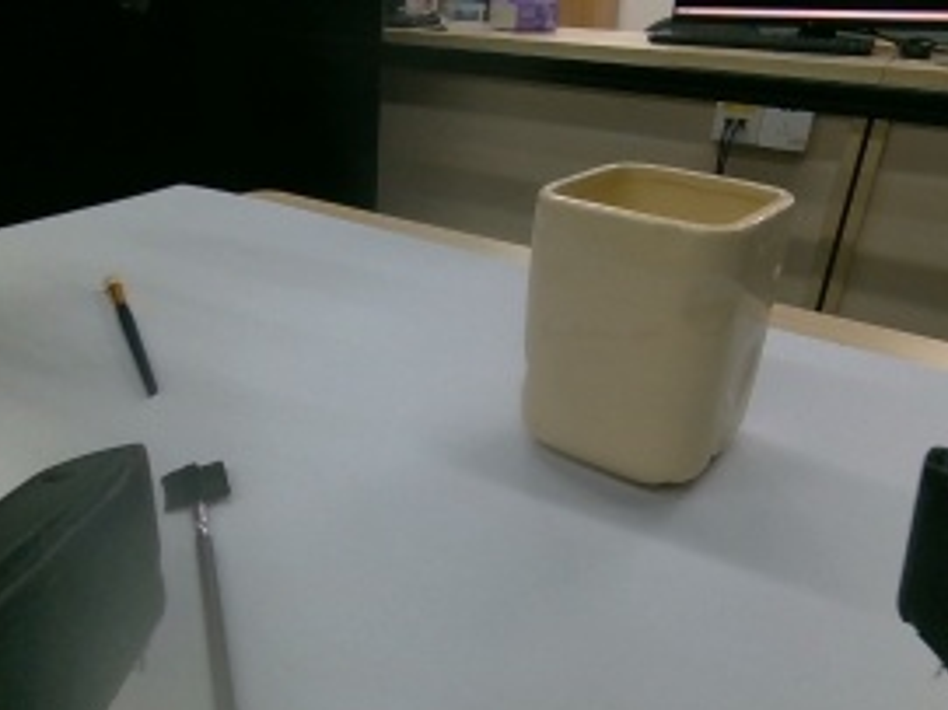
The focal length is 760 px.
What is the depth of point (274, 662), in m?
0.228
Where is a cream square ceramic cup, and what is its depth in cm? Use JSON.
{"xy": [659, 239], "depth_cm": 25.7}
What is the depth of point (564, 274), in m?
0.285
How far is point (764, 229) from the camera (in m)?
0.266
